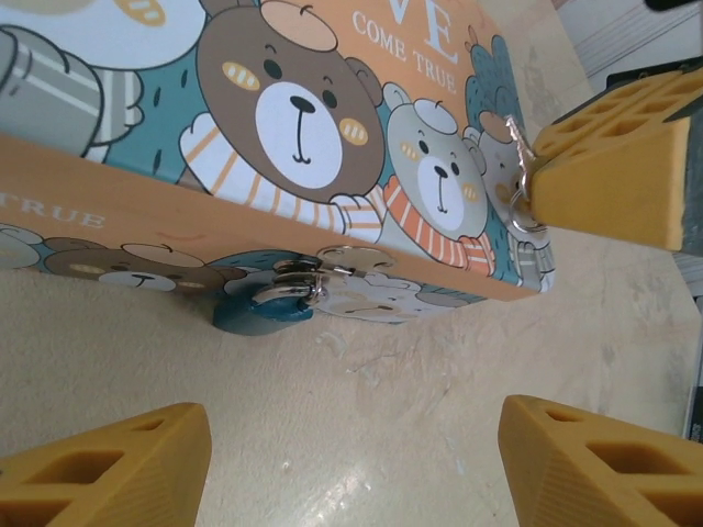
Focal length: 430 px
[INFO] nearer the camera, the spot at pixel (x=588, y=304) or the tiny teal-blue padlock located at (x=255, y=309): The tiny teal-blue padlock located at (x=255, y=309)
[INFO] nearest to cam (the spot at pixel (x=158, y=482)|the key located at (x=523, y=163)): The spot at pixel (x=158, y=482)
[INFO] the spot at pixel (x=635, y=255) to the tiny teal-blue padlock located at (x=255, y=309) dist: 19 inches
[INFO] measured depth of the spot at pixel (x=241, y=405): 6 inches
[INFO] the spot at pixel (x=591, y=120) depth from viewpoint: 5 inches
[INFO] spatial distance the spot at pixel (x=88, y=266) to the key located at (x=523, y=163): 5 inches
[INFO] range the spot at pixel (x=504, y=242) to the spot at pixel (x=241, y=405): 4 inches
